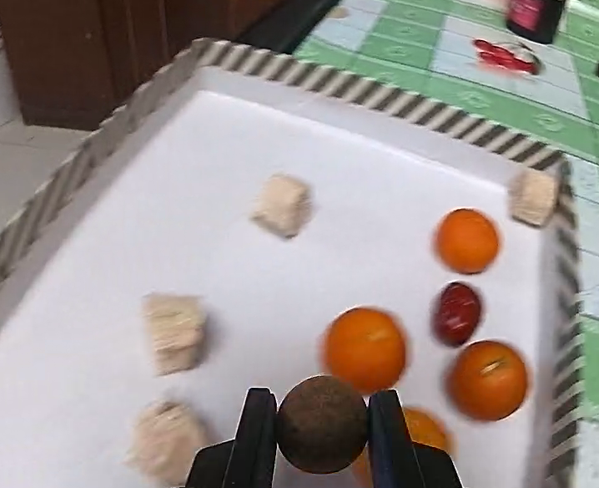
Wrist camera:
Question: quick check: the small dark brown round fruit near column 322, row 437 or the white tray near column 243, row 132 closer to cam? Answer in a sentence.
Answer: The small dark brown round fruit is nearer.

Question: quick check: point column 384, row 237 or the dark jar near column 535, row 7 closer to cam? Answer in a sentence.
Answer: Point column 384, row 237 is nearer.

Question: quick check: point column 93, row 237 or point column 158, row 369 closer to cam? Answer in a sentence.
Answer: Point column 158, row 369 is nearer.

Question: quick check: point column 196, row 317 or point column 46, row 210 closer to cam? Answer in a sentence.
Answer: Point column 196, row 317 is nearer.

Question: What distance is the dark red fruit near column 457, row 312 from the camera at? Answer in a sentence.
Answer: I'd say 200 millimeters.

Question: Along the viewing direction, how far away is point column 119, row 385? Tell me briefly.
Answer: Roughly 180 millimeters from the viewpoint.

